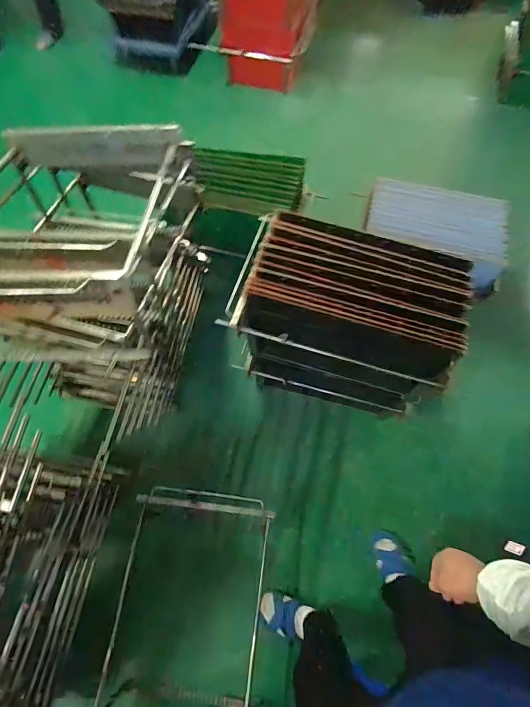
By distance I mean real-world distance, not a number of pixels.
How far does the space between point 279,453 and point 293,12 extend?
6.759 ft

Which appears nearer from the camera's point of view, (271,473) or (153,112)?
(271,473)

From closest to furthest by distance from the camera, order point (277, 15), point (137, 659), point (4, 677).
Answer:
point (4, 677)
point (137, 659)
point (277, 15)

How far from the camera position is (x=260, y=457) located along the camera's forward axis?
1.457m

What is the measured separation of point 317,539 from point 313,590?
16.4 cm

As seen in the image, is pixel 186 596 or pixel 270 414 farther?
pixel 270 414

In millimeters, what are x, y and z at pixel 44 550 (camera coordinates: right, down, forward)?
(-494, 441, 845)

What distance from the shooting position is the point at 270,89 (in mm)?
2099

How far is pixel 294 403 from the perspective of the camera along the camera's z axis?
1.486 m

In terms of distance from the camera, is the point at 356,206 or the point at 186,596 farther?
the point at 356,206

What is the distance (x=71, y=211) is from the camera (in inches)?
43.49

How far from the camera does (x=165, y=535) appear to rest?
50.22 inches

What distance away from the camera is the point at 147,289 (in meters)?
0.938

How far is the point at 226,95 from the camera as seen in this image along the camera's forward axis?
7.069 feet

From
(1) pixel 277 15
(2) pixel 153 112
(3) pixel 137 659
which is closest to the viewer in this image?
(3) pixel 137 659

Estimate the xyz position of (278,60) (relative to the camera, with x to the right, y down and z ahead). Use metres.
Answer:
(0.071, -1.533, 1.975)

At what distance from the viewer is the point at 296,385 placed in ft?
4.773

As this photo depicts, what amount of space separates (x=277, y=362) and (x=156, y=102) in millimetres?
1820

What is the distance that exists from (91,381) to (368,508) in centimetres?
110.8

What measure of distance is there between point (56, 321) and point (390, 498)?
1.280 metres

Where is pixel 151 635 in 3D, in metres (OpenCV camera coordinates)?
(-0.350, 0.870, 1.163)

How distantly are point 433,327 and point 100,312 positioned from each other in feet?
2.568

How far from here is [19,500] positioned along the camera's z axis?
0.738 metres
